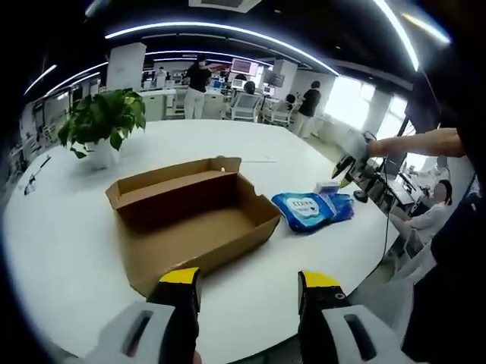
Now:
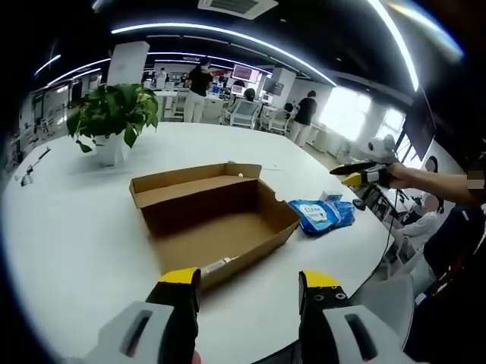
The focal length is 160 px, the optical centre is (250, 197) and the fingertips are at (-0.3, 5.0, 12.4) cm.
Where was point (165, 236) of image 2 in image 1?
[148, 233]
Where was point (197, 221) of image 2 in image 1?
[177, 218]
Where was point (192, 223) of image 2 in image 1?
[173, 220]
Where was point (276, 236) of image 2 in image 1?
[250, 232]
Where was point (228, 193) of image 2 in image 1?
[205, 189]
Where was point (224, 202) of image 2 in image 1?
[202, 197]
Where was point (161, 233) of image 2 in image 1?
[143, 231]
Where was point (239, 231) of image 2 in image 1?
[219, 226]
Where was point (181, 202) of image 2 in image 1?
[157, 200]
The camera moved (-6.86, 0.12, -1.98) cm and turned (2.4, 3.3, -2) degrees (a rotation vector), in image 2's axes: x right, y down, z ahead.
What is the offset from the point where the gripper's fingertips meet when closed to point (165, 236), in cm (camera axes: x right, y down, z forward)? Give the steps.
Same point in image 1: (148, 233)
Lens distortion: too large to triangulate
Estimated depth ≈ 29.5 cm
Right of the camera ≈ -17.7 cm
Down from the camera ≈ 8.1 cm
Offset = (right, down, depth) - fingertips = (-17.7, 8.1, 29.5) - (-0.3, 5.0, 12.4) = (-17.4, 3.1, 17.1) cm
Between the fingers? no
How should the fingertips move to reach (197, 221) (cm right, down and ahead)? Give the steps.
Same point in image 1: (177, 218)
Lens distortion: too large to triangulate
Estimated depth ≈ 35.1 cm
Right of the camera ≈ -12.3 cm
Down from the camera ≈ 5.6 cm
Offset = (right, down, depth) - fingertips = (-12.3, 5.6, 35.1) - (-0.3, 5.0, 12.4) = (-12.0, 0.6, 22.7) cm
Between the fingers? no
